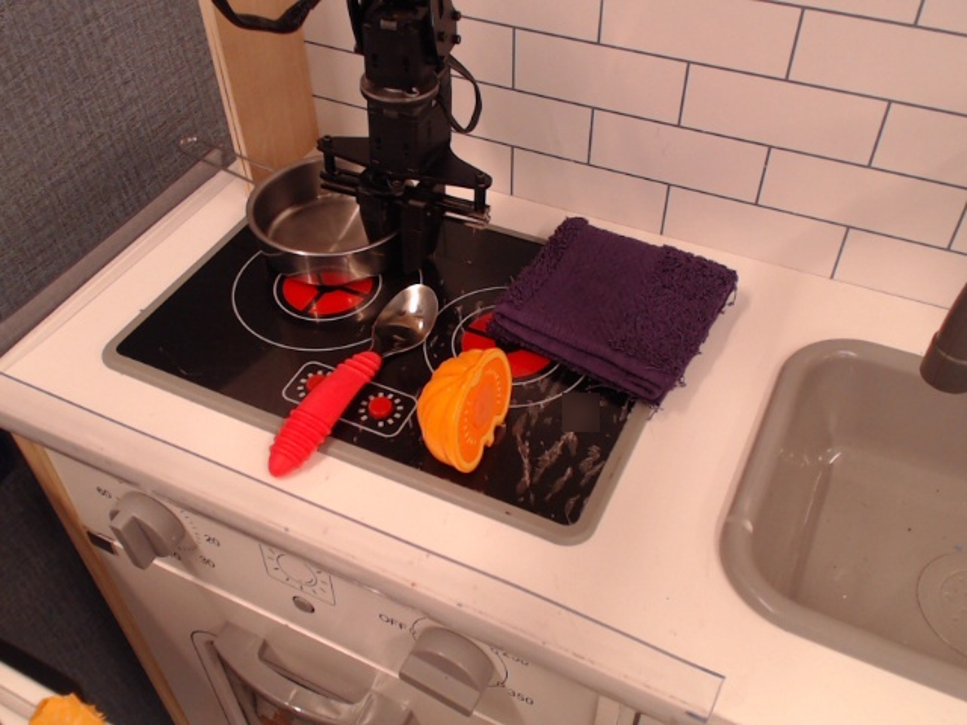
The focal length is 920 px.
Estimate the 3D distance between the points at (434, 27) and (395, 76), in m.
0.033
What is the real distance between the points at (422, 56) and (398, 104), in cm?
2.6
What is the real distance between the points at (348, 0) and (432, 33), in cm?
4.3
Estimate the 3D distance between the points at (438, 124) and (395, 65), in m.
0.052
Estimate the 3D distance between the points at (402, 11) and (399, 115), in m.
0.050
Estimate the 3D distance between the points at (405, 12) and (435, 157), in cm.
8.0
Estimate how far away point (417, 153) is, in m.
0.485
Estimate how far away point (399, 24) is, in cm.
44.1
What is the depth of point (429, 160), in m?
0.501
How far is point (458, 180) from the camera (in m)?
0.487
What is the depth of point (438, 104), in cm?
49.3
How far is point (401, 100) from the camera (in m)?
0.459
